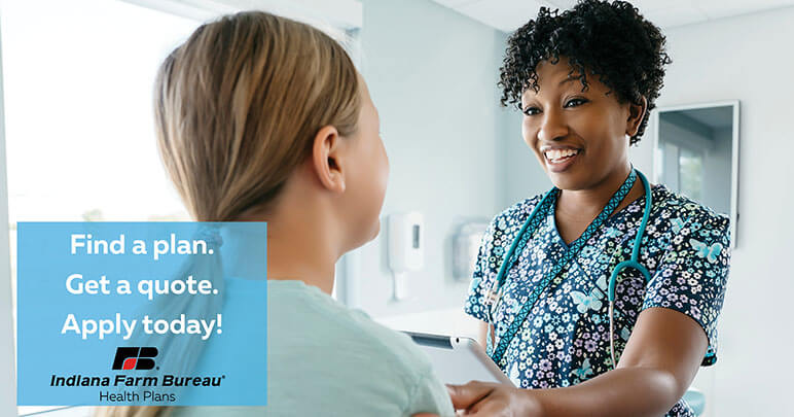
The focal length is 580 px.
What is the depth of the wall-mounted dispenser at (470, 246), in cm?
279.5
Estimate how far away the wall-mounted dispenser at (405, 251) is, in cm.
243.8
